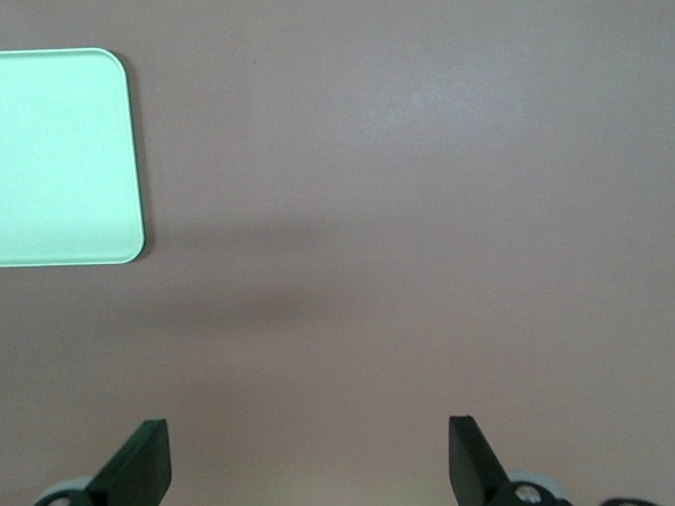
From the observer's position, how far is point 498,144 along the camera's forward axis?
0.584 m

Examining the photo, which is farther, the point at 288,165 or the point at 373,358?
the point at 373,358

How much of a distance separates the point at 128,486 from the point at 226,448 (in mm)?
610

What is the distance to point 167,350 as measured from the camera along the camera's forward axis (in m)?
0.651

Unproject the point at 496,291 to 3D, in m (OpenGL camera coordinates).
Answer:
(0.208, -0.051, -0.622)

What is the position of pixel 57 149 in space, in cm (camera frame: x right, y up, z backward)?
(-35.3, 13.1, -59.8)

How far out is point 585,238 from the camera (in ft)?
1.983

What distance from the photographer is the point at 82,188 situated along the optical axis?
607 mm

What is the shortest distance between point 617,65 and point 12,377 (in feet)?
2.930

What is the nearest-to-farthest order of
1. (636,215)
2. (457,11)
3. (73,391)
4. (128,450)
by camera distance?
(128,450)
(457,11)
(636,215)
(73,391)

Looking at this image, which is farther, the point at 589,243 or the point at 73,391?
the point at 73,391

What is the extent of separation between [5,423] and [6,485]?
0.103 m

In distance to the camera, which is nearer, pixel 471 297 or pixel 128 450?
pixel 128 450

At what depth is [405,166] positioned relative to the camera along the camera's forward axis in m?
0.593

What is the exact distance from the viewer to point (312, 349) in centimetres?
64.5

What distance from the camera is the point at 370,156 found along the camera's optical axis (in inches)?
23.29

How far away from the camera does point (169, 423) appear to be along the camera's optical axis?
26.50 inches

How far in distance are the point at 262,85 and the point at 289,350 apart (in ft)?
1.131

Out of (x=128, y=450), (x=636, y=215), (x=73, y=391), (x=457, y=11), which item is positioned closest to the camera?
(x=128, y=450)

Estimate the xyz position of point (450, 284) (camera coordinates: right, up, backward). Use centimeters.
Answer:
(14.8, -4.1, -62.2)

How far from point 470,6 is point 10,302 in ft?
2.311

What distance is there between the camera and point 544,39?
0.558 metres

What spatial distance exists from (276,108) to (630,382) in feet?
1.954
